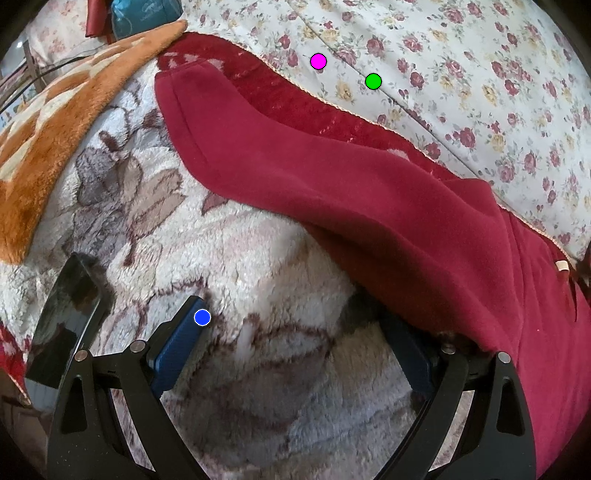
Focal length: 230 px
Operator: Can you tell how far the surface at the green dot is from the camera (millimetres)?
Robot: I'd estimate 225 millimeters.
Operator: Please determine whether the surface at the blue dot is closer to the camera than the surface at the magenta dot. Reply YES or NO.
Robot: YES
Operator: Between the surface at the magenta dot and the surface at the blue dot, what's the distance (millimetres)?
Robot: Estimated: 325 millimeters.
